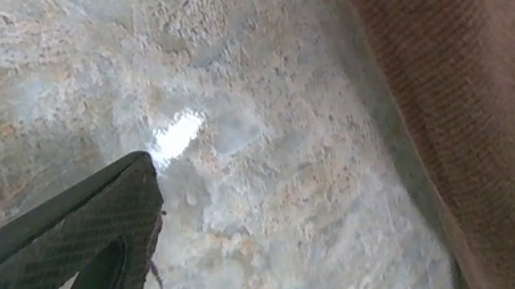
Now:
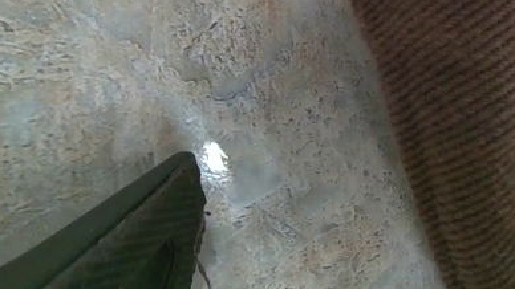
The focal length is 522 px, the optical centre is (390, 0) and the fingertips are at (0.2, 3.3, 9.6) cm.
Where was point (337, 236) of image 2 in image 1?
[312, 173]
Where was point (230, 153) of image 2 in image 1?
[212, 110]
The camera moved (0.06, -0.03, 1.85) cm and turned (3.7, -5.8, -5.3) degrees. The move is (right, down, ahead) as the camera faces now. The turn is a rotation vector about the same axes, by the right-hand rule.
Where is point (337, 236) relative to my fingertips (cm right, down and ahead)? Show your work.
In image 1: (312, 173)
Lens distortion: small
Corrected for the turn = (312, 173) rotated by (-3.7, 5.8, 5.3) degrees = (347, 203)
Disparity in y = 203 − 236 = -33 px
Pixels from centre = 203 − 0 = 203 px
Depth = (focal length × move down − pixels from centre × move ahead) / disparity = (522 × (-0.03) − 203 × 1.85) / (-33) = (-15.66 − 375.55) / (-33) = -391.21 / (-33) = 11.9 cm
Right of the camera = (x − centre x) × depth / focal length = (337 − 390) × 11.9 / 522 = -1.2 cm
Down from the camera = (y − centre y) × depth / focal length = (236 − 0) × 11.9 / 522 = 5.4 cm
Offset = (right, down, depth) − fingertips = (-1.2, 5.4, 11.9) − (0.2, 3.3, 9.6) = (-1.4, 2.1, 2.3) cm
Between the fingers? no
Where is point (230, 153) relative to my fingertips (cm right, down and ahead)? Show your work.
In image 1: (212, 110)
Lens distortion: small
Corrected for the turn = (212, 110) rotated by (-3.7, 5.8, 5.3) degrees = (256, 128)
Disparity in x = 256 − 230 = 26 px
Pixels from centre = 256 − 390 = -134 px
Depth = (focal length × move right − pixels from centre × move ahead) / disparity = (522 × 0.06 − (-134) × 1.85) / 26 = (31.32 − (-247.9)) / 26 = 279.22 / 26 = 10.7 cm
Right of the camera = (x − centre x) × depth / focal length = (230 − 390) × 10.7 / 522 = -3.3 cm
Down from the camera = (y − centre y) × depth / focal length = (153 − 0) × 10.7 / 522 = 3.1 cm
Offset = (right, down, depth) − fingertips = (-3.3, 3.1, 10.7) − (0.2, 3.3, 9.6) = (-3.5, -0.2, 1.1) cm
Between the fingers? maybe
